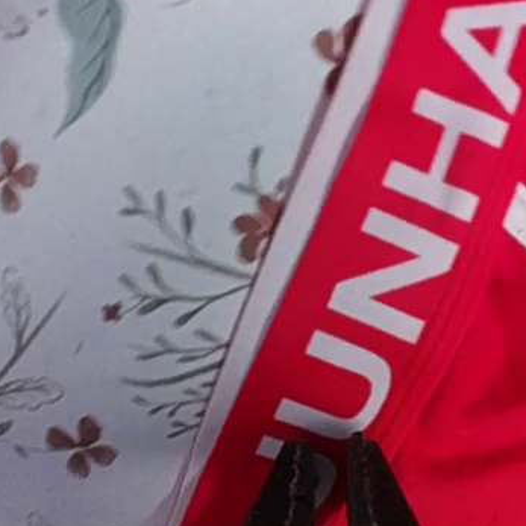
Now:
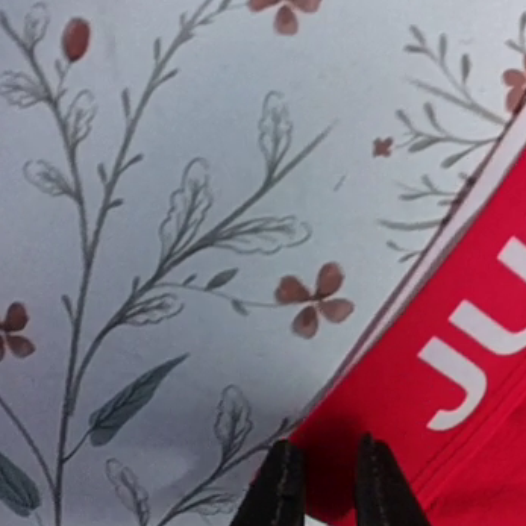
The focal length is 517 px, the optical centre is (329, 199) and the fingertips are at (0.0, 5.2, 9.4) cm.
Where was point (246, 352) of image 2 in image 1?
[37, 487]
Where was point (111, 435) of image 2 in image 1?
out of view
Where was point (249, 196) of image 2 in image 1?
[7, 361]
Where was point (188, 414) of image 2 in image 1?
out of view
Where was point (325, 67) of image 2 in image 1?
[48, 241]
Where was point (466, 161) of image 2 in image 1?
[200, 317]
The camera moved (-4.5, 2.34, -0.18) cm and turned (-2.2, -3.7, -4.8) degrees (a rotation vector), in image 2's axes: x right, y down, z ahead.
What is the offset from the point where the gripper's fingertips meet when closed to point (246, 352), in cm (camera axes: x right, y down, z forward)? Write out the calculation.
Same point in image 1: (37, 487)
Lens distortion: too large to triangulate
Depth by eye ≈ 9.3 cm
Right of the camera ≈ -1.6 cm
Down from the camera ≈ 2.9 cm
From the fingertips = (right, down, depth) − fingertips = (-1.6, 2.9, 9.3) − (0.0, 5.2, 9.4) = (-1.6, -2.3, -0.1) cm
If I closed now, would that point be between the fingertips? no
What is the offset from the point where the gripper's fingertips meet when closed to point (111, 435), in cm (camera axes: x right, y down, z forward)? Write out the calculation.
Same point in image 1: out of view, so can't triangulate
Depth by eye ≈ 9.1 cm
Right of the camera ≈ -4.4 cm
Down from the camera ≈ 4.8 cm
From the fingertips = (right, down, depth) − fingertips = (-4.4, 4.8, 9.1) − (0.0, 5.2, 9.4) = (-4.4, -0.4, -0.3) cm
If I closed now, would that point be between the fingertips? maybe
